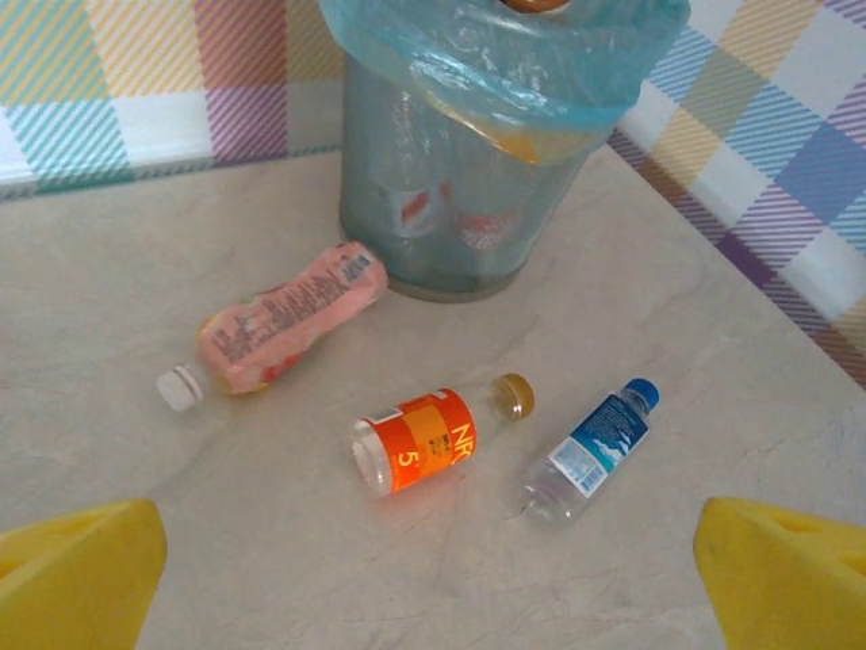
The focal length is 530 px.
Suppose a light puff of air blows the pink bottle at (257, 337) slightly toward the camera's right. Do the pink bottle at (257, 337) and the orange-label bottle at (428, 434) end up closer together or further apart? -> closer together
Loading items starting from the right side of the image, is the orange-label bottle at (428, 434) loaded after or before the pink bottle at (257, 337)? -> before
